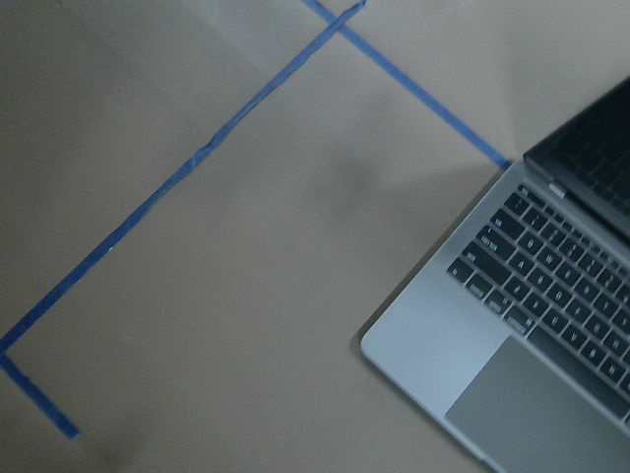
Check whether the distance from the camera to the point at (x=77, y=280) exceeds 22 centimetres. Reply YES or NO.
YES.
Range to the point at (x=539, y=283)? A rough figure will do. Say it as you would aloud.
Thirty-seven centimetres.
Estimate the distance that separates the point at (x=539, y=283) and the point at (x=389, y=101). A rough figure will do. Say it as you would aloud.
Twenty centimetres.
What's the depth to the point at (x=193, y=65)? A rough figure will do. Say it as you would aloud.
Forty centimetres.
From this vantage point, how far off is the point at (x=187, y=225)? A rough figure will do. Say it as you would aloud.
Thirty-eight centimetres.
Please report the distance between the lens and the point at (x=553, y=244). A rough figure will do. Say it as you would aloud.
Thirty-eight centimetres.
